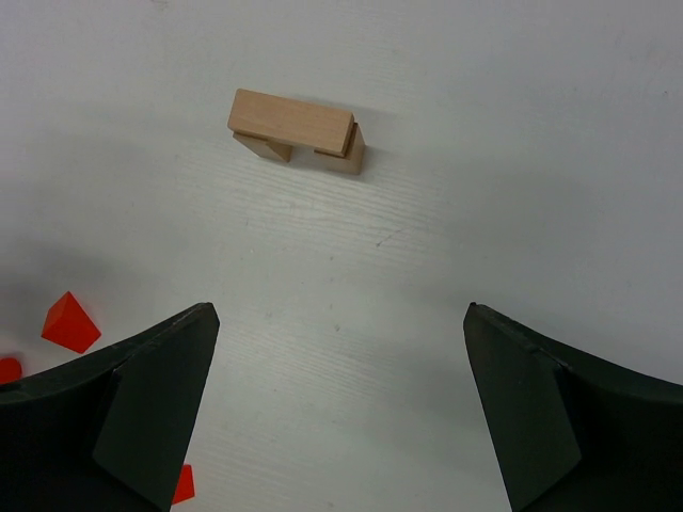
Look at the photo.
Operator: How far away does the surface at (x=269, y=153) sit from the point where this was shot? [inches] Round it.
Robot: 12 in, roughly.
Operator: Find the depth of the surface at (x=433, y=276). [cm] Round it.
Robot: Somewhere near 30 cm.
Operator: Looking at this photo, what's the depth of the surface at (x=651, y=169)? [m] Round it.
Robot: Its depth is about 0.28 m.
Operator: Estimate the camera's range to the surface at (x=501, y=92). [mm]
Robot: Estimated at 292 mm.
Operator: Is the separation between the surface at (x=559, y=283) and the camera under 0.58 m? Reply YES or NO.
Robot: YES
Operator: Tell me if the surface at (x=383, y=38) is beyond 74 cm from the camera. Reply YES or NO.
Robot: NO
